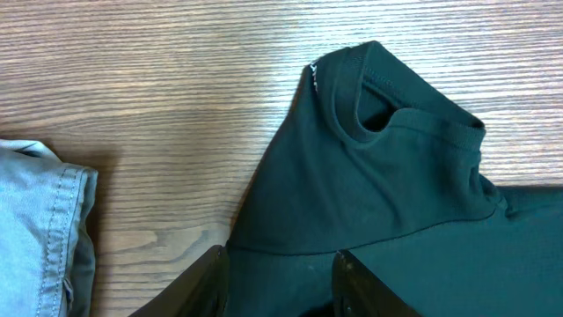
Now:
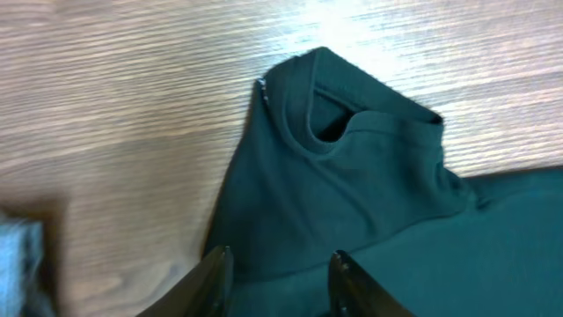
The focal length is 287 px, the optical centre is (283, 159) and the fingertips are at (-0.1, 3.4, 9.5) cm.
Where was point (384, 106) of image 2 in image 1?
[427, 106]
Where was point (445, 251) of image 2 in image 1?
[467, 254]
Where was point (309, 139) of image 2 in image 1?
[354, 126]
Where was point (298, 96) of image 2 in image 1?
[347, 85]
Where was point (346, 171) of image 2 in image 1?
[380, 163]
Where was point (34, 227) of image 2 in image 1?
[93, 176]
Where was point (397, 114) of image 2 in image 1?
[439, 114]
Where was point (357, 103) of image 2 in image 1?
[401, 100]
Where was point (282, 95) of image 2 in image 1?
[332, 83]
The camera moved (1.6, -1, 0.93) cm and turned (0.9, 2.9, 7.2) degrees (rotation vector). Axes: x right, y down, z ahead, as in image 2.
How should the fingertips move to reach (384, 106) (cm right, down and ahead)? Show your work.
Same point in image 1: (427, 106)
Lens distortion: small
Corrected for the turn = (427, 106) rotated by (-0.9, -2.9, -7.2) degrees = (402, 96)
Disparity in x = 402 - 384 = 18 px
Pixels from centre = 402 - 283 = 119 px
Depth = (focal length × move right - pixels from centre × move ahead) / disparity = (287 × 1.6 - 119 × 0.93) / 18 = (459.2 - 110.67) / 18 = 348.53 / 18 = 19.4 cm
Right of the camera = (x - centre x) × depth / focal length = (384 - 283) × 19.4 / 287 = 6.8 cm
Down from the camera = (y - centre y) × depth / focal length = (106 - 159) × 19.4 / 287 = -3.6 cm
Offset = (right, down, depth) - fingertips = (6.8, -3.6, 19.4) - (-0.1, 3.4, 9.5) = (6.9, -7.0, 9.9) cm
Is that point where the fingertips would close? no
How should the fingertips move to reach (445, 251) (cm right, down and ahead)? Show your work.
Same point in image 1: (467, 254)
Lens distortion: small
Corrected for the turn = (467, 254) rotated by (-0.9, -2.9, -7.2) degrees = (458, 234)
Disparity in y = 234 - 251 = -17 px
Pixels from centre = 234 - 159 = 75 px
Depth = (focal length × move down - pixels from centre × move ahead) / disparity = (287 × (-1) - 75 × 0.93) / (-17) = (-287 - 69.75) / (-17) = -356.75 / (-17) = 21.0 cm
Right of the camera ≈ 12.0 cm
Down from the camera ≈ 6.8 cm
Offset = (right, down, depth) - fingertips = (12.0, 6.8, 21.0) - (-0.1, 3.4, 9.5) = (12.1, 3.4, 11.5) cm
Is that point where the fingertips would close? no
